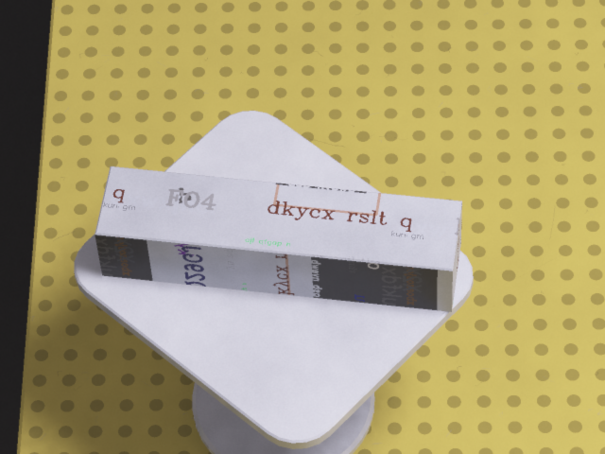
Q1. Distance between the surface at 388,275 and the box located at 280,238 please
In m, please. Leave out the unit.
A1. 0.06

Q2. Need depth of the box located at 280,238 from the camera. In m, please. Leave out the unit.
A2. 1.29

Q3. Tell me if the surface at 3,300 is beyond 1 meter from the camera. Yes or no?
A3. Yes

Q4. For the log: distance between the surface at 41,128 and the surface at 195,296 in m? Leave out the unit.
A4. 1.03

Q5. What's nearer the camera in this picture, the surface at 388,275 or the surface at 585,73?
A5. surface at 388,275

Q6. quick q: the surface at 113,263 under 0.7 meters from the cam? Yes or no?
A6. No

